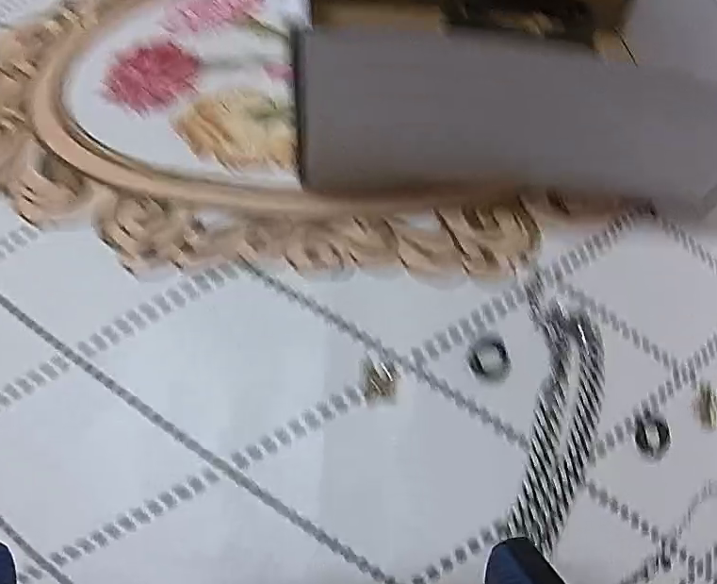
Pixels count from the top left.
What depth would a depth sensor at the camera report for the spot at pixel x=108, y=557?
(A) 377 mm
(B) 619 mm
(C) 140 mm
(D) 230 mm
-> C
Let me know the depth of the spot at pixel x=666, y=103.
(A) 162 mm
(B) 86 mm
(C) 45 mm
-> A
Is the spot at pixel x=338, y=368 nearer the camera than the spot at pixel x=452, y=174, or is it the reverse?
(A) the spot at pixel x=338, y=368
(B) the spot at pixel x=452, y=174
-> A
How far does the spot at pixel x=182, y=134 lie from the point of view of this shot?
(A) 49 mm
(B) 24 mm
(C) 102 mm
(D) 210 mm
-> D
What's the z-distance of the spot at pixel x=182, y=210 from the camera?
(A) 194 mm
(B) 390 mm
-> A
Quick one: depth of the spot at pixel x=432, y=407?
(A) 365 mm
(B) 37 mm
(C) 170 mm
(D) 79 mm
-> C
